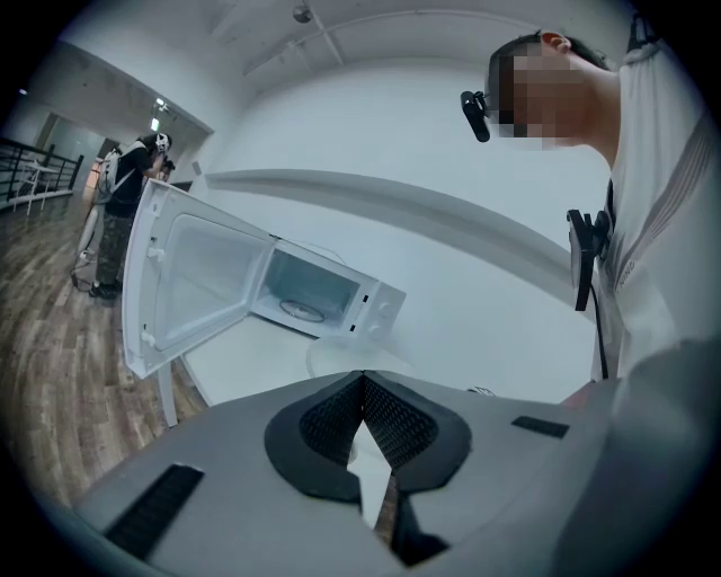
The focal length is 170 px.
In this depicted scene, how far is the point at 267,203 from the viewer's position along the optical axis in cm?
123.5

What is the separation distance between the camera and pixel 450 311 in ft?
2.439

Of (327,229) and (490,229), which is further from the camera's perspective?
(327,229)

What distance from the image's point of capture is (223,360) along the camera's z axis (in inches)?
10.26

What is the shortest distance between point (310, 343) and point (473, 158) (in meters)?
1.046

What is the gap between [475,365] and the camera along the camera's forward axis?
67.8cm

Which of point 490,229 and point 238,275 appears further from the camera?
point 490,229

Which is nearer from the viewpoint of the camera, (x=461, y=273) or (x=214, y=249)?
(x=214, y=249)

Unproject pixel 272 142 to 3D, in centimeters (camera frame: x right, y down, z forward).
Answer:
(-78.0, -126.9, 110.3)

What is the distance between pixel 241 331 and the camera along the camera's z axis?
37.9cm

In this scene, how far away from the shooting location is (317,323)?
55.7 cm

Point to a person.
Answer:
(125, 209)

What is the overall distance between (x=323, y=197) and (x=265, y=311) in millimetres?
875

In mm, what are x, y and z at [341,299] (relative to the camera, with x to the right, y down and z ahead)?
(-90, 50, 760)

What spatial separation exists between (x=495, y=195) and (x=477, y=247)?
0.830 feet

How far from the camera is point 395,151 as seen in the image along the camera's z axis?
2.373 feet

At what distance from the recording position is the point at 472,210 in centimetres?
63.2

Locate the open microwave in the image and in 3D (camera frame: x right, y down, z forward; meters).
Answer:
(322, 294), at (-0.177, 0.029, 0.757)

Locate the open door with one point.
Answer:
(186, 282)

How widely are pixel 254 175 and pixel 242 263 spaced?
60.31 inches
